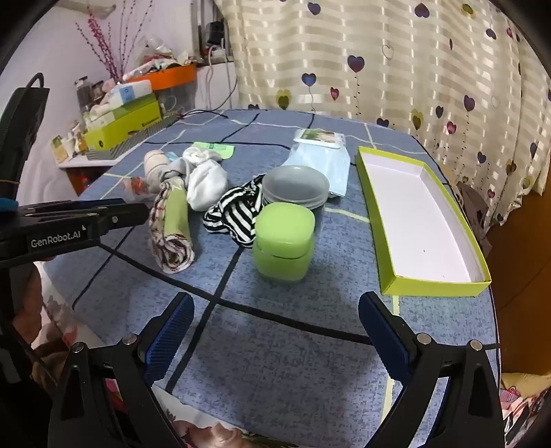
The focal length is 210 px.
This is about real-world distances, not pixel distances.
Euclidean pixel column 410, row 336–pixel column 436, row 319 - 154 mm
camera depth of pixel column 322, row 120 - 548 mm
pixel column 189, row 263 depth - 208 mm
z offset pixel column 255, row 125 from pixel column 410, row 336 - 446 mm
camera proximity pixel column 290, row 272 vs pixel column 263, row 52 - Pixel column 290, row 272
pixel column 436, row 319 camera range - 159 mm
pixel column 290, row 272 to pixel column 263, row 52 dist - 721 mm
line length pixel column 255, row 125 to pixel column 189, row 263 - 443 mm
